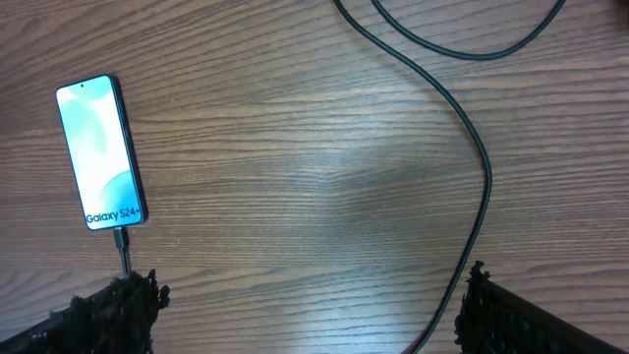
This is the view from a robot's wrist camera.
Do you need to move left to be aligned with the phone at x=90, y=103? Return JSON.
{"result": true}
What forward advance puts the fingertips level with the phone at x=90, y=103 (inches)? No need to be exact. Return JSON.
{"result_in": 10}
